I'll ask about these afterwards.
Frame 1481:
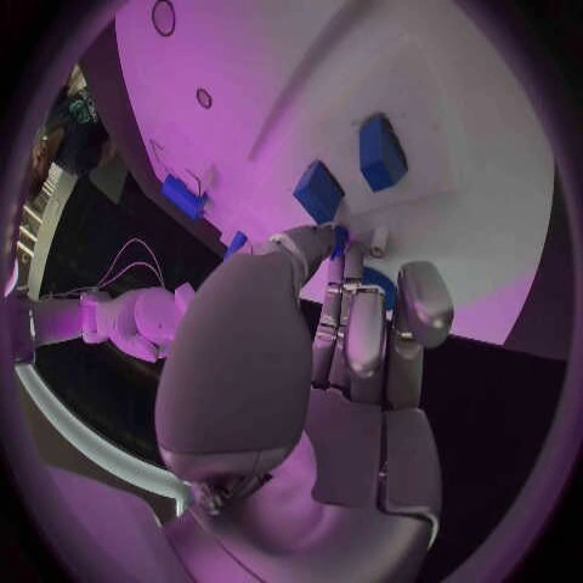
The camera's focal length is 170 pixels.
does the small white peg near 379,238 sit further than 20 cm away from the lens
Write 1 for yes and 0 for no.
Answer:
0
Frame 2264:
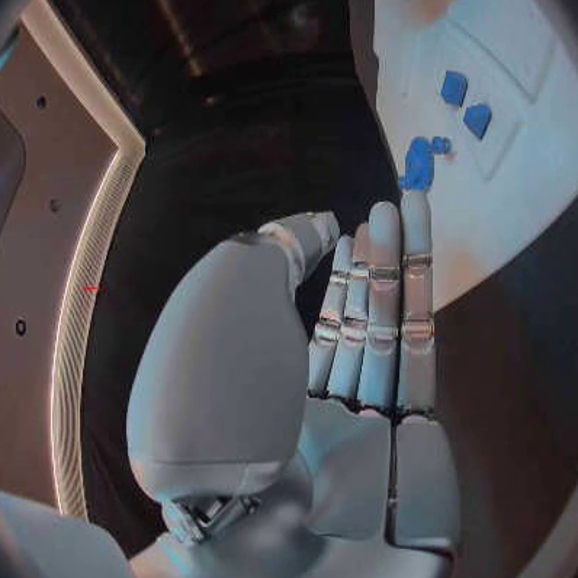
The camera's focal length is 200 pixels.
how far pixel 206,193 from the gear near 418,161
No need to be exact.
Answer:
106 cm.
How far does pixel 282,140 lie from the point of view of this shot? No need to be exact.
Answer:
92 cm.
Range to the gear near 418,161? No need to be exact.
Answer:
20 cm.
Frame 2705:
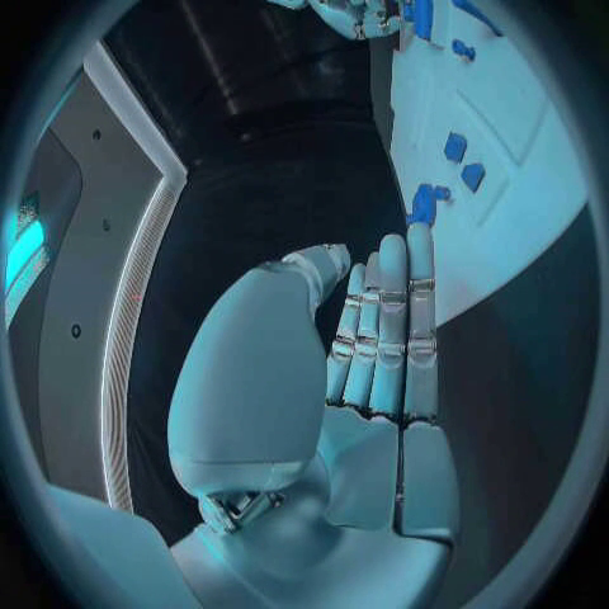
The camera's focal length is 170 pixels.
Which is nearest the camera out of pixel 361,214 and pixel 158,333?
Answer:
Pixel 361,214.
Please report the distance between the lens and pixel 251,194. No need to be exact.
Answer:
103 cm.
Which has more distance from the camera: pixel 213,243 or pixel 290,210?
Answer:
Pixel 213,243.
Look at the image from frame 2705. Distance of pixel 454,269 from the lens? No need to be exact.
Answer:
16 cm.
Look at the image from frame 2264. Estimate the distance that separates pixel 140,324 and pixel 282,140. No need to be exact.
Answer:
116 cm.
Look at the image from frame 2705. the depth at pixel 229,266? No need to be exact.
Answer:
95 cm.
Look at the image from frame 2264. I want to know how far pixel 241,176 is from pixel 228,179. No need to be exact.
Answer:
8 cm.
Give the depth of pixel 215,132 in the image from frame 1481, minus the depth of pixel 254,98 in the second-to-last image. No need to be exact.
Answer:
-99 cm.
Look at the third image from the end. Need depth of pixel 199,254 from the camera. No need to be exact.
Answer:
73 cm.
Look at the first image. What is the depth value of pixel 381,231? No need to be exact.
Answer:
9 cm.
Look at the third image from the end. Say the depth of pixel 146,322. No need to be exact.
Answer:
22 cm.
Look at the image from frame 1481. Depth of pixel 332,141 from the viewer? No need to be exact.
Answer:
6 cm.
